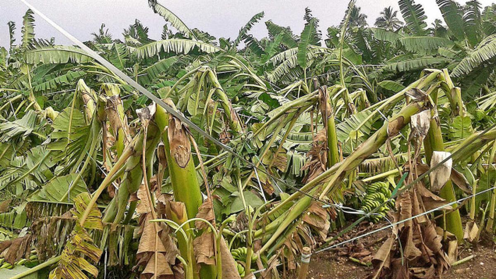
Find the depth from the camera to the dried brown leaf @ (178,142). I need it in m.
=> 4.03 m, roughly.
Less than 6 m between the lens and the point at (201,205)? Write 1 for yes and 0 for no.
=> 1
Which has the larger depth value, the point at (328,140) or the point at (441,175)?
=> My answer is the point at (328,140).
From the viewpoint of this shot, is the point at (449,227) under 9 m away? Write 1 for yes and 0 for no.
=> 1
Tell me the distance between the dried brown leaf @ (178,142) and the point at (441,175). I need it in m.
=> roughly 2.34 m
